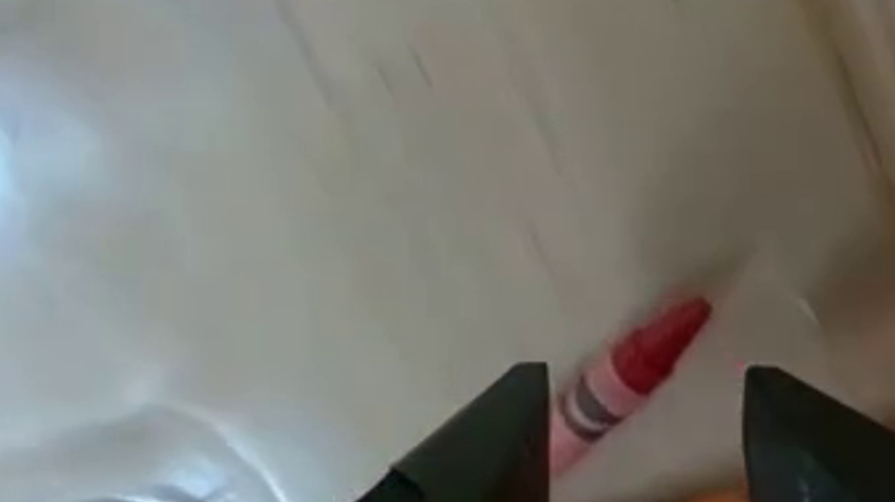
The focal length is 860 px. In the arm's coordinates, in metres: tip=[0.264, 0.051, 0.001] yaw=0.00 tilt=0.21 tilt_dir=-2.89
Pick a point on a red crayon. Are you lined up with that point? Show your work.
Red crayon: at (624, 371)
Where the gripper would land: (656, 381)
Gap right in the image: about -0.004 m
Gap up in the image: about 0.001 m
Image right, in the arm's axes = (cos(yaw), sin(yaw)) = (cos(0.00), sin(0.00)) = (1.000, 0.000)
Image up, in the arm's axes = (-sin(yaw), cos(yaw)) = (0.000, 1.000)
Move = gap right * image right + gap up * image up = -0.004 * (1.000, 0.000) + 0.001 * (0.000, 1.000) = (-0.004, 0.001) m
New position = tip + move = (0.264, 0.051) + (-0.004, 0.001) = (0.260, 0.052) m
Distance to move = sqrt((-0.004)^2 + 0.001^2) = 0.004 m
Lined up (within 0.02 m)? 0.004 < 0.02, so yes
